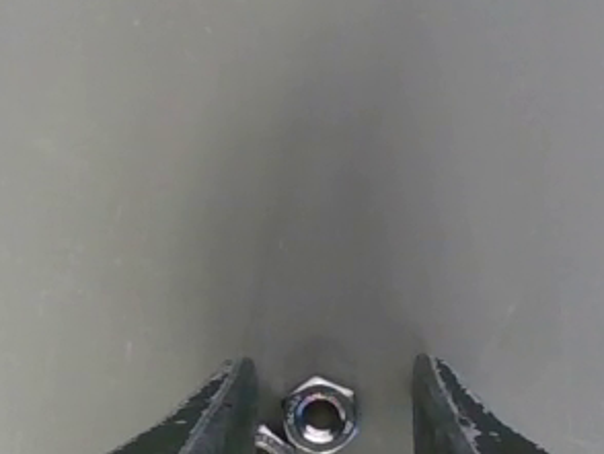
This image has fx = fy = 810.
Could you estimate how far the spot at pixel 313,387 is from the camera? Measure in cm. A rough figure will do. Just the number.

15

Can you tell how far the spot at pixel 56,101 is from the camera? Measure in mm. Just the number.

153

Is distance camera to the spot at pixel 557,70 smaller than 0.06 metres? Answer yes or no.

No.

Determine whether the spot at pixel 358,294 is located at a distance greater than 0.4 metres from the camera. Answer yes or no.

No.

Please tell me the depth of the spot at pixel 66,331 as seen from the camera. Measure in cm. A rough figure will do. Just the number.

15

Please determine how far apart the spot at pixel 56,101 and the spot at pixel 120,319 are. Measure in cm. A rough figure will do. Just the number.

4

